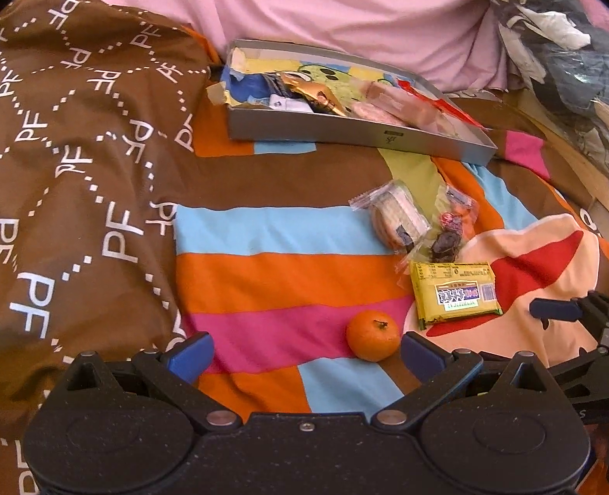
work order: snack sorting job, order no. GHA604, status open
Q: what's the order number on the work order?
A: the order number is GHA604.
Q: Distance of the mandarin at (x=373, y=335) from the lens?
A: Approximately 17.3 cm
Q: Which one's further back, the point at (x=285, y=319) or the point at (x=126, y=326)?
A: The point at (x=285, y=319)
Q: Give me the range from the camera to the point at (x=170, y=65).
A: Approximately 22.5 cm
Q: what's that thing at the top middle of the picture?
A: it's an open gray box with assorted packets in it.
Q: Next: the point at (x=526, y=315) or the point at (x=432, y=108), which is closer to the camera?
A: The point at (x=526, y=315)
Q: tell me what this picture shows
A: a black gripper with blue fingertips is reaching over colorful striped bedding with a small orange fruit, some wrapped snacks and an open box of packets on it.
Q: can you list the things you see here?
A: gripper, orange fruit, snack packets, open box, patterned bedding
